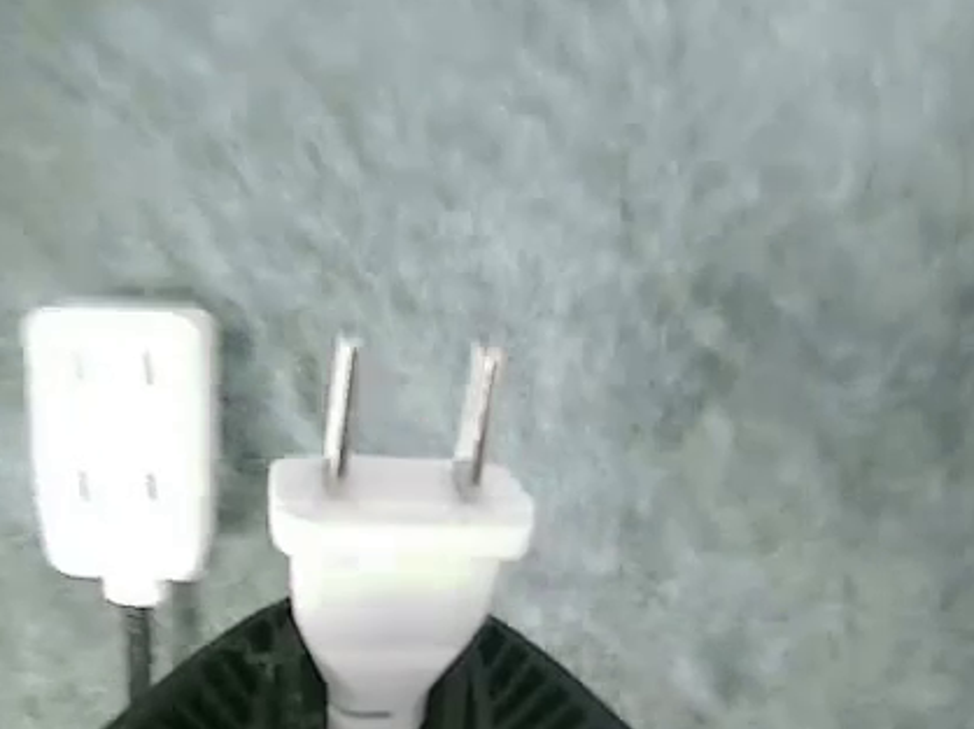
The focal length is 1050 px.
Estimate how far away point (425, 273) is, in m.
0.198
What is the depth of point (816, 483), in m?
0.217
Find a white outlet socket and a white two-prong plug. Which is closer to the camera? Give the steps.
White outlet socket: at (122, 473), depth ≈ 19.1 cm
White two-prong plug: at (394, 534), depth ≈ 10.5 cm
Comparison: 10.5 < 19.1
Closer: white two-prong plug
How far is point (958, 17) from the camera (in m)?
0.180
